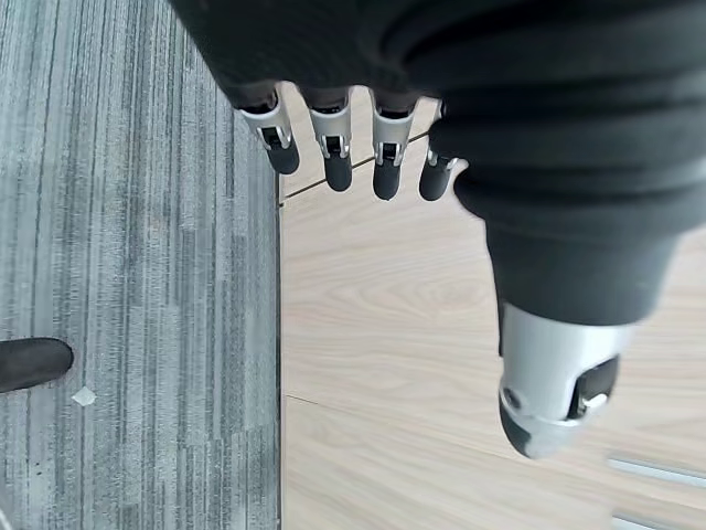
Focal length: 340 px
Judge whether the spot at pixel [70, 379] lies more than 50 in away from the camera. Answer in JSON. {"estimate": false}
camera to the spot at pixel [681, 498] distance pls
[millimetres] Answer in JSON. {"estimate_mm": 299}
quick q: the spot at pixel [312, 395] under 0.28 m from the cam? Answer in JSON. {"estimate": false}
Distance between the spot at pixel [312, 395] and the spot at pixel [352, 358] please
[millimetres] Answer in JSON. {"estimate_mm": 150}
